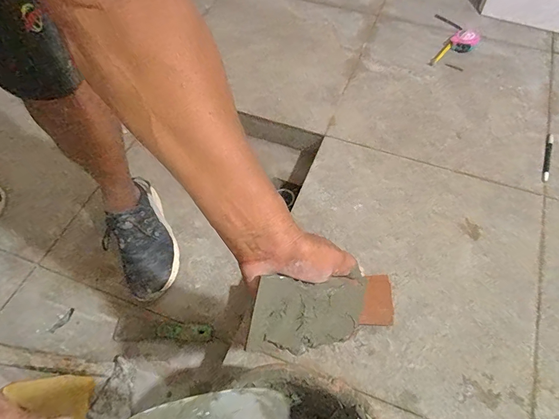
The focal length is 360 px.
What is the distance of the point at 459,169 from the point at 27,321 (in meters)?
0.931

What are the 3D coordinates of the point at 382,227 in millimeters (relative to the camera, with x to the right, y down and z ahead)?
(205, 36, 694)

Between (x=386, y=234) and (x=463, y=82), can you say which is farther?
(x=463, y=82)

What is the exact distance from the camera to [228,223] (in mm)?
329

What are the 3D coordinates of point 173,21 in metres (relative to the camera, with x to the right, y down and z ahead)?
(-0.078, -0.140, 0.272)

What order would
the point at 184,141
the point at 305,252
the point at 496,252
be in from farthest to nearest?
1. the point at 496,252
2. the point at 305,252
3. the point at 184,141

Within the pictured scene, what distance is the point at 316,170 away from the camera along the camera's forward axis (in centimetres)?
76.9

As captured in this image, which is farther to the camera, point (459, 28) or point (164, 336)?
point (459, 28)

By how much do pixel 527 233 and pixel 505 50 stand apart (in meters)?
0.501

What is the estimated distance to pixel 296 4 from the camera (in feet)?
3.301

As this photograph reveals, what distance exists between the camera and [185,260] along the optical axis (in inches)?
30.84

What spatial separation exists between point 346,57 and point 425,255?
22.08 inches

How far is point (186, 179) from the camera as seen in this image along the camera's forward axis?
32.1 centimetres

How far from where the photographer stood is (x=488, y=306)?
1.981 ft

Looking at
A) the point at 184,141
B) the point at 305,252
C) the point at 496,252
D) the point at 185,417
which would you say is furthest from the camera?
the point at 496,252

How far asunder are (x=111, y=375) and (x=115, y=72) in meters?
0.581

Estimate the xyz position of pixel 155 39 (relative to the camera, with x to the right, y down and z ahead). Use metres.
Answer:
(-0.092, -0.127, 0.275)

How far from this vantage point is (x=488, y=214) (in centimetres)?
68.3

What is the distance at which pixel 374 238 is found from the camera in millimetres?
686

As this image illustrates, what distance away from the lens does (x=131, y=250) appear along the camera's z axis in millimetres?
741

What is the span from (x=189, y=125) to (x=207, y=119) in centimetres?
1.6

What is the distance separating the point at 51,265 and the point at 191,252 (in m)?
0.299

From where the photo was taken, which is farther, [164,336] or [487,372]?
[164,336]
